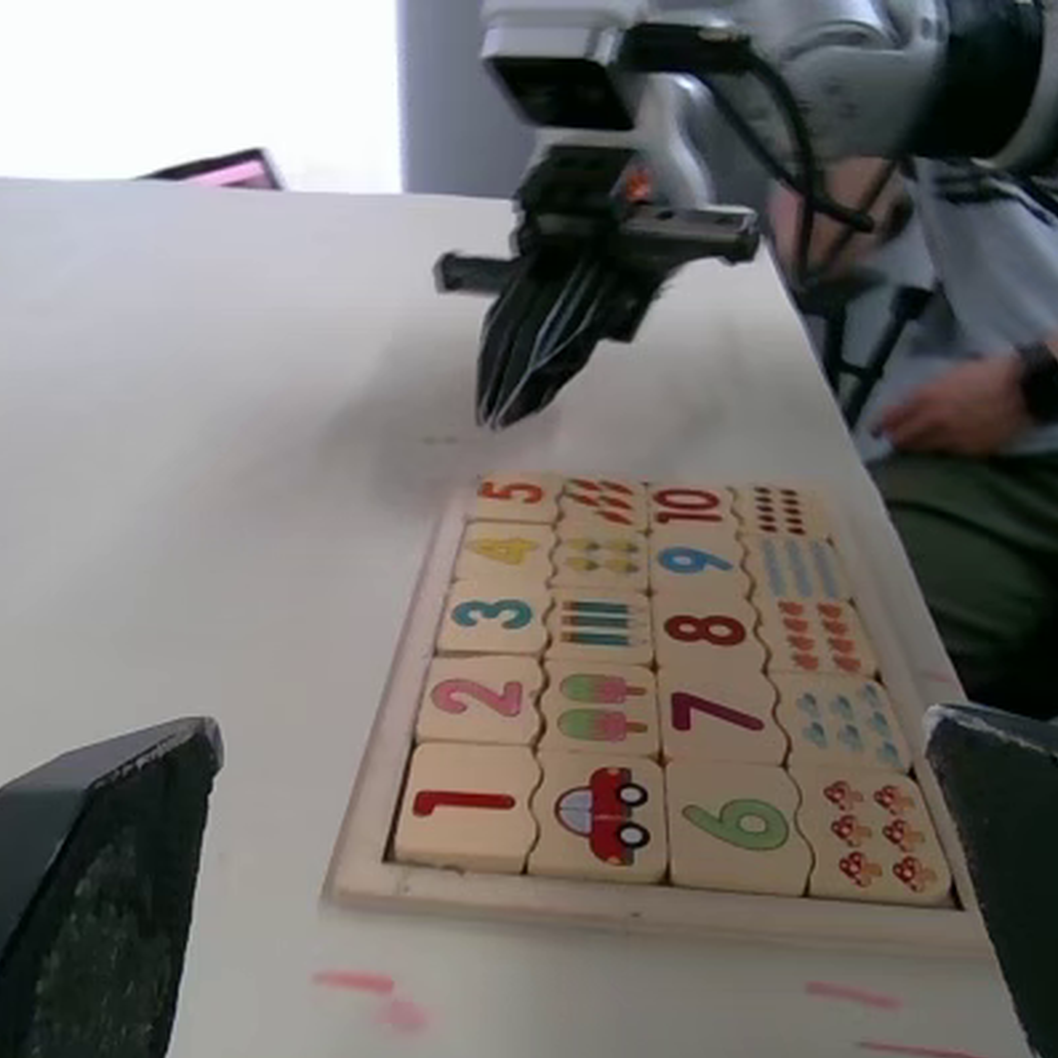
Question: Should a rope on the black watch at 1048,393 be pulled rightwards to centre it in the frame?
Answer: no

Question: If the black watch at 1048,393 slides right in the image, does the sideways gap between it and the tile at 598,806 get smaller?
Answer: no

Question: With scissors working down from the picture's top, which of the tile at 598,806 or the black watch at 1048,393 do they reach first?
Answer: the black watch

